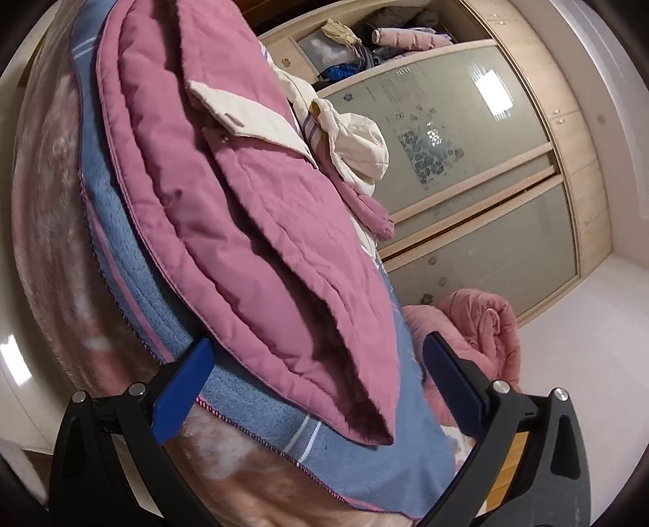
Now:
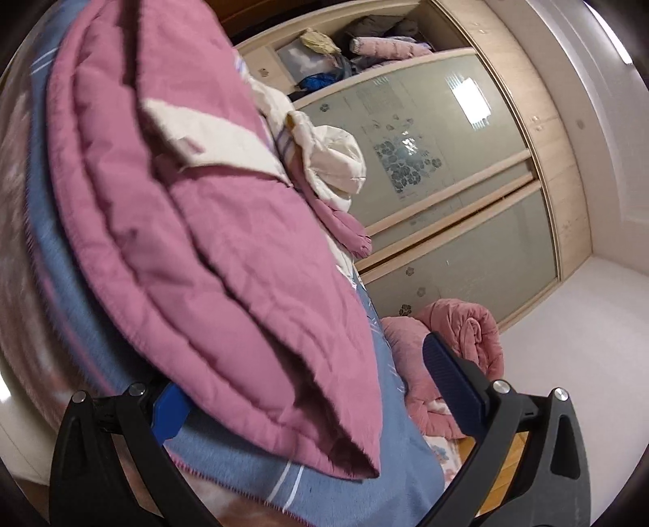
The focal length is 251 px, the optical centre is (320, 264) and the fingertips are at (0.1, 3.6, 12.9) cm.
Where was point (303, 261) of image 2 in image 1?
[330, 227]
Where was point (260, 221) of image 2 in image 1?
[291, 190]
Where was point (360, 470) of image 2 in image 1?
[375, 435]
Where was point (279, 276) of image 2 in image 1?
[308, 236]
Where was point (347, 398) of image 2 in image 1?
[366, 357]
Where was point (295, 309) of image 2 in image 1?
[322, 266]
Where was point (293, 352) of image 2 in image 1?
[318, 298]
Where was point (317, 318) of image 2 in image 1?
[341, 276]
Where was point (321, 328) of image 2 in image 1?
[345, 286]
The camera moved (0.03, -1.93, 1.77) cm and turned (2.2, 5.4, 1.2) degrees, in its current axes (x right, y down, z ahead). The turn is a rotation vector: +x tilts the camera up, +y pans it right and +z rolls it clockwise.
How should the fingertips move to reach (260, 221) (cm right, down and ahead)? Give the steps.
In image 1: (291, 190)
Lens distortion: too large to triangulate
Depth ~ 16.1 cm
Right of the camera ~ -4.0 cm
Down from the camera ~ -2.8 cm
From the fingertips = (right, down, depth) - fingertips = (-4.0, -2.8, 16.1) - (0.1, 3.6, 12.9) = (-4.1, -6.4, 3.2) cm
Between the fingers? no
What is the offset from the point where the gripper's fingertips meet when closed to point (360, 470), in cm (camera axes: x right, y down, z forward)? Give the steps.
In image 1: (375, 435)
Lens distortion: too large to triangulate
Depth ~ 15.4 cm
Right of the camera ~ 3.3 cm
Down from the camera ~ 17.2 cm
From the fingertips = (right, down, depth) - fingertips = (3.3, 17.2, 15.4) - (0.1, 3.6, 12.9) = (3.2, 13.6, 2.5) cm
Between the fingers? no
